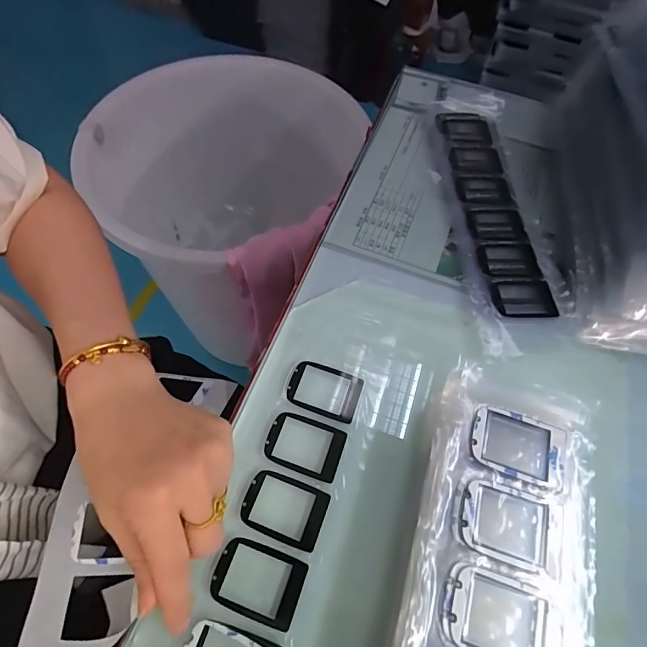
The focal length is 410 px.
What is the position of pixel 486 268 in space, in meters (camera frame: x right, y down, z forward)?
(0.142, -0.048, 0.356)

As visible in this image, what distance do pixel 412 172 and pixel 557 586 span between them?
1.181ft

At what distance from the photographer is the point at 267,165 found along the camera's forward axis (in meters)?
0.996

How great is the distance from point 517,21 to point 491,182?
7.018 ft

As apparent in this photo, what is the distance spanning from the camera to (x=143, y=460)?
0.691 ft

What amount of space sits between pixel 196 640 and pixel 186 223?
36.79 inches

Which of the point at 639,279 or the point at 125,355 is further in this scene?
the point at 639,279

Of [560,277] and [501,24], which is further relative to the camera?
[501,24]

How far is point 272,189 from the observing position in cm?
104.2

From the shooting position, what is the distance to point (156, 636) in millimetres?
230

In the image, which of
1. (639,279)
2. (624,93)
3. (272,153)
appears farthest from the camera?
(272,153)

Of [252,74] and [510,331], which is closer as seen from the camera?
[510,331]

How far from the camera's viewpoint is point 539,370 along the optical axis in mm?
322

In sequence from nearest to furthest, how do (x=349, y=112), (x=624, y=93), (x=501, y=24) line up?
(x=624, y=93) → (x=349, y=112) → (x=501, y=24)

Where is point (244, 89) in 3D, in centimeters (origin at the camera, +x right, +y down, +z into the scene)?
(-16.8, -49.4, 86.1)

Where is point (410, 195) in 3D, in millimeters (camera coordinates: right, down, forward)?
(86, -126, 401)

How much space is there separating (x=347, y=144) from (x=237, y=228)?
396 millimetres

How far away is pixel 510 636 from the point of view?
0.616ft

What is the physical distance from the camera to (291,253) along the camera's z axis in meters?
0.583

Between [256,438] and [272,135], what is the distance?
83.4 centimetres

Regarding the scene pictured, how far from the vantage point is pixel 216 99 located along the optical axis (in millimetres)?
866

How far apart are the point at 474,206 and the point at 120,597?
1.365 feet

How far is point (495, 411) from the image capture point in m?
0.238
